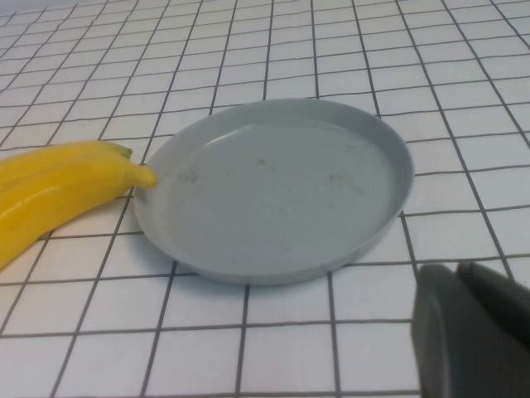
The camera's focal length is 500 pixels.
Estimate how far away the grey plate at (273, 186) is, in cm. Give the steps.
Physical size ≈ 18.6 cm
Opposite edges: (136, 213), (412, 171)
Size in the image = √((412 − 136)² + (213 − 171)²) = 279 px
Distance from the camera = focal length × physical size / size in the image = 500 × 18.6 / 279 = 33.3 cm
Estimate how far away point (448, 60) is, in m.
0.466
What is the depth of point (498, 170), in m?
0.344
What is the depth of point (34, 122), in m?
0.496
